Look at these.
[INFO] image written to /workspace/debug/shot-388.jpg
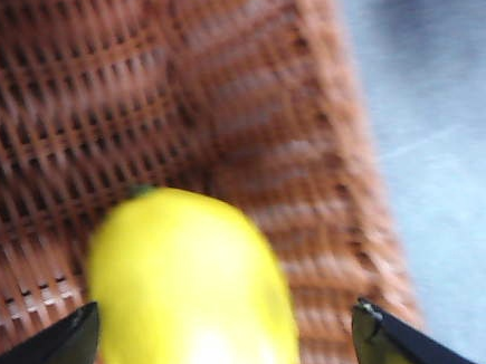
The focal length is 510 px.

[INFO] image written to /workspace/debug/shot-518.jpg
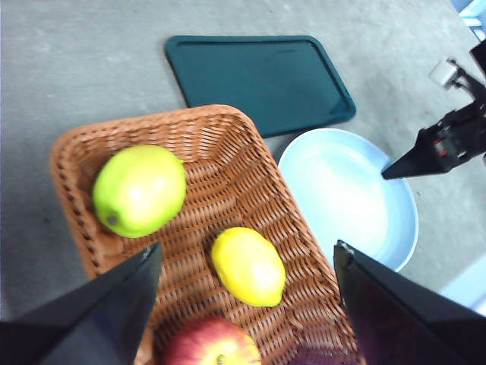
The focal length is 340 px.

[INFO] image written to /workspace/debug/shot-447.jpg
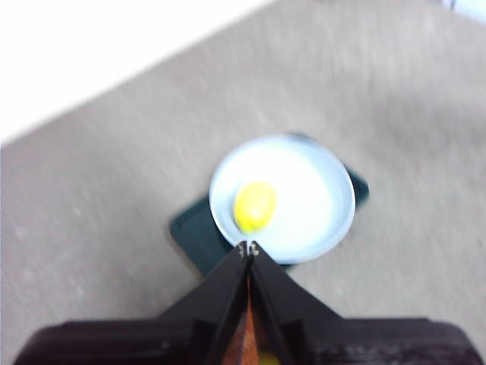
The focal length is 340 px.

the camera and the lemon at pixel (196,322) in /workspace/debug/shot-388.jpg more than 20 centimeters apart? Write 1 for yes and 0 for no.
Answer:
0
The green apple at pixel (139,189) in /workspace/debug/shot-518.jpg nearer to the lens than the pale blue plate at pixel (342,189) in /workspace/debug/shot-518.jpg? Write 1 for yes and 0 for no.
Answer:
1
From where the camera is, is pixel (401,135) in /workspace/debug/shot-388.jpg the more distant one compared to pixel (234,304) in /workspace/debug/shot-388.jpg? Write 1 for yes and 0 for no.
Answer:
1
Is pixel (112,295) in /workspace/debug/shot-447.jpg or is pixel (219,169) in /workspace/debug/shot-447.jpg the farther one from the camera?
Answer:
Pixel (219,169) in /workspace/debug/shot-447.jpg is the more distant one.
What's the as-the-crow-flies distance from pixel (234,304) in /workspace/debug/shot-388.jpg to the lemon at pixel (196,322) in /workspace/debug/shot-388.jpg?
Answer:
Looks like 1.1 centimeters.
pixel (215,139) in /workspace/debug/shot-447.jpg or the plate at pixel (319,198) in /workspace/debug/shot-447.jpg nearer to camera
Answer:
That's the plate at pixel (319,198) in /workspace/debug/shot-447.jpg.
